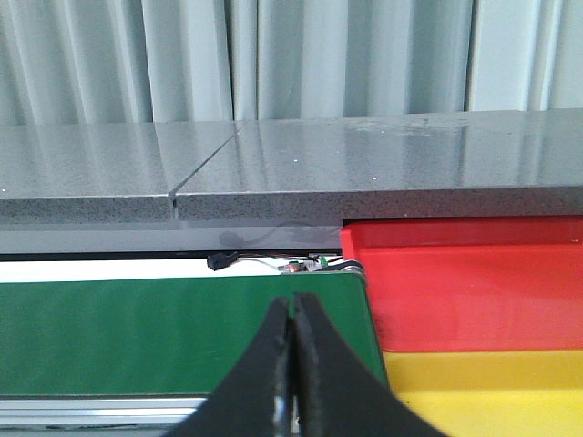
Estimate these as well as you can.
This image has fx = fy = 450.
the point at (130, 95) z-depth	1181 millimetres
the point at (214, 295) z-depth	391 millimetres
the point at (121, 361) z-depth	317 millimetres
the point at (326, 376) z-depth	76 millimetres
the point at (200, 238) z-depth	623 millimetres
